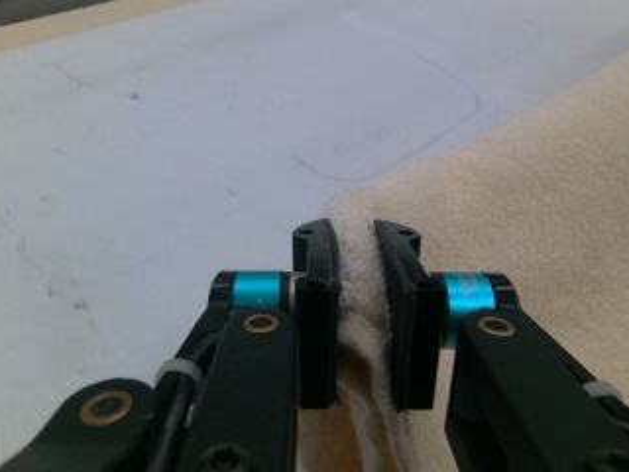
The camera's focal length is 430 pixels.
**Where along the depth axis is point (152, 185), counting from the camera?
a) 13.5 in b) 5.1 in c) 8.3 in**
c

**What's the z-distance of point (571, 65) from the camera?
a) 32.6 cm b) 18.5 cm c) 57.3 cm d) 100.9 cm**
a

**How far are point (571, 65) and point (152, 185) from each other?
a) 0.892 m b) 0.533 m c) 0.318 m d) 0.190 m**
c

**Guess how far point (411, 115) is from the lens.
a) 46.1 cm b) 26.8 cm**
b

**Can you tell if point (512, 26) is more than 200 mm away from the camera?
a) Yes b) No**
a

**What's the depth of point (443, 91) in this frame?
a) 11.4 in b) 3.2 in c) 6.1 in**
a

